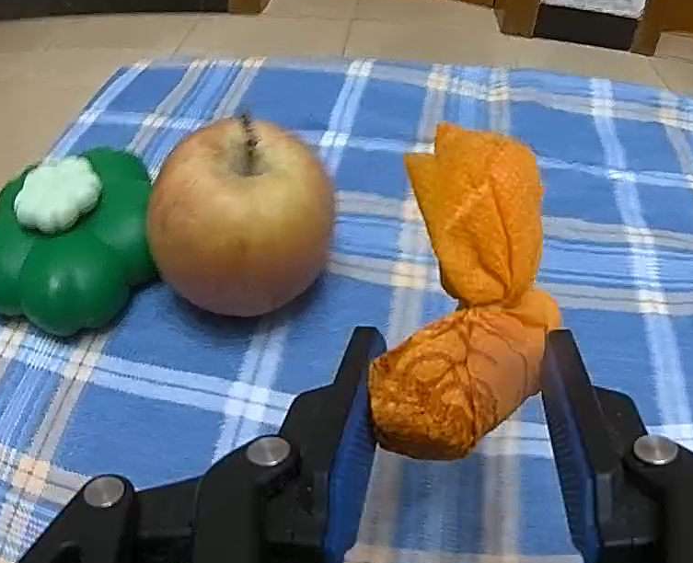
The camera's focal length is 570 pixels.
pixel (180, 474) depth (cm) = 17
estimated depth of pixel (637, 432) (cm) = 8
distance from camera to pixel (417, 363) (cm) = 10
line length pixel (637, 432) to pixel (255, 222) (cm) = 13
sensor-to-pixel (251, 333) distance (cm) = 21
